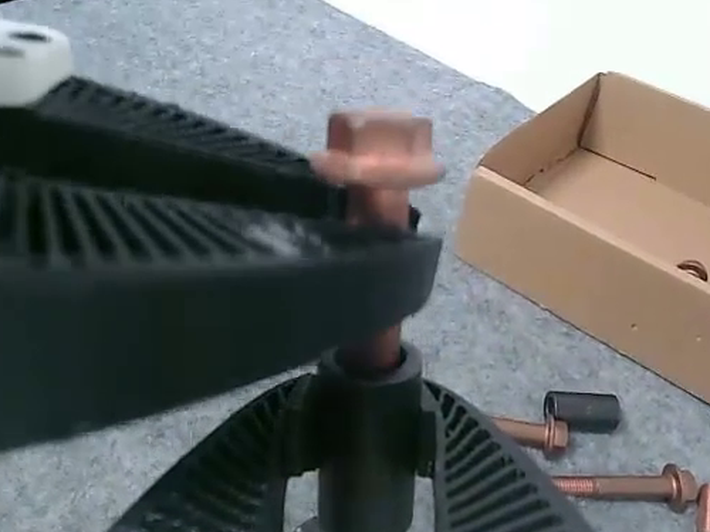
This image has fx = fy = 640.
Q: depth of the surface at 226,223
Round it.
A: Approx. 8 centimetres
Q: Which is farther away in this picture, the surface at 651,14 or the sleeve at pixel 364,453?
A: The surface at 651,14
Q: How far into the scene is the surface at 524,46, counting from the camera? Round it.
A: Approx. 53 centimetres
Q: What's the distance to the surface at 303,277 from the camera position? Round it.
A: Approx. 8 centimetres
Q: Let me know the depth of the surface at 60,148. Round it.
A: Approx. 10 centimetres
Q: distance camera the surface at 144,402
Round it.
A: Approx. 7 centimetres
Q: 20 centimetres — is the surface at 47,136 closer than that to the camera? Answer yes or no.
A: Yes
